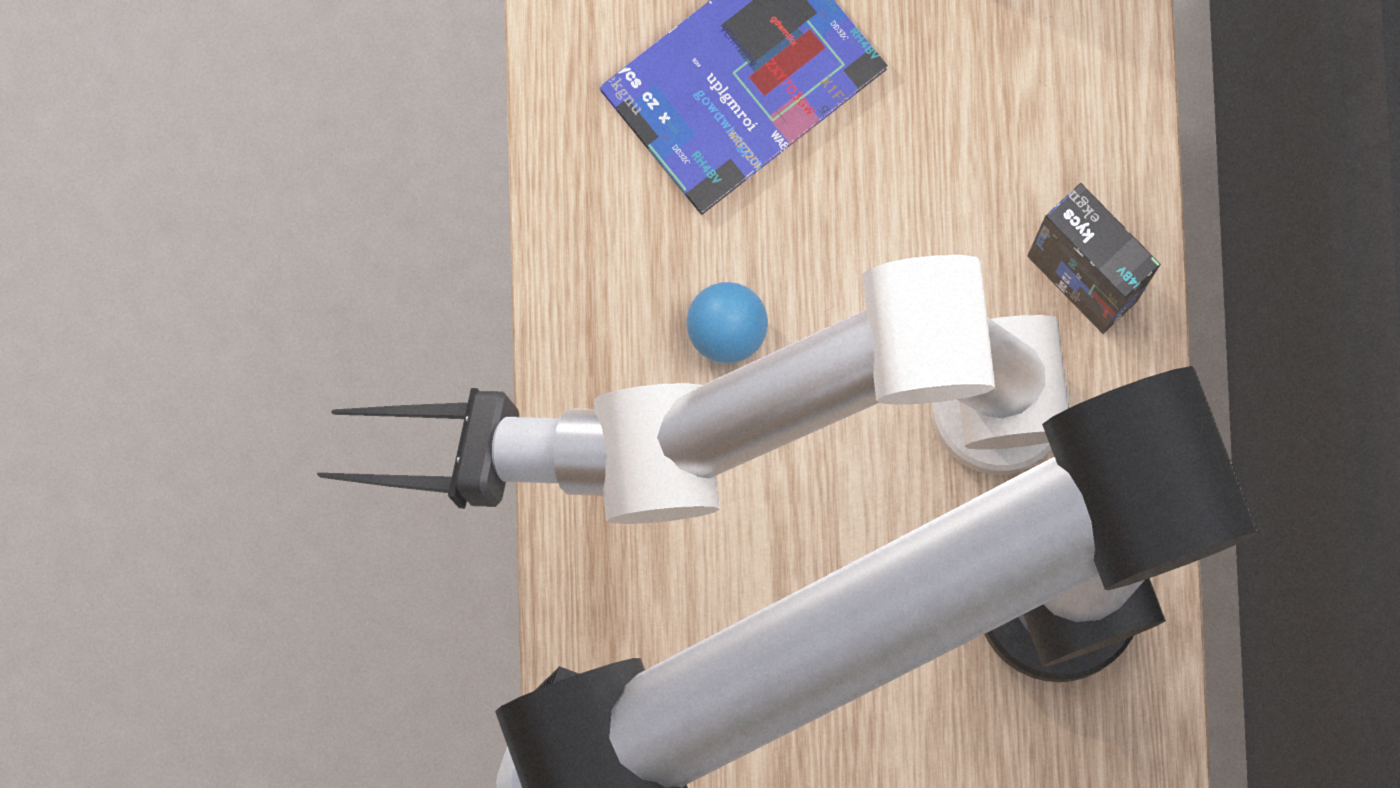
[request] Give me the direct distance from the ball located at (x=727, y=322) to the box located at (x=1092, y=258). Answer in feet.
[reply] 1.0 feet.
[request] Give me the direct distance from the point at (x=243, y=485) to the point at (x=1025, y=367). Answer in feet.
[reply] 4.2 feet.
[request] Give me the direct distance from the point at (x=1016, y=537) to the point at (x=106, y=344). Answer in feet.
[reply] 6.1 feet.
[request] Give me the direct distance from the point at (x=962, y=674) to the point at (x=261, y=74). Answer in feet.
[reply] 4.1 feet.
[request] distance camera the box located at (x=1092, y=258)
Answer in feet.
[reply] 10.7 feet.
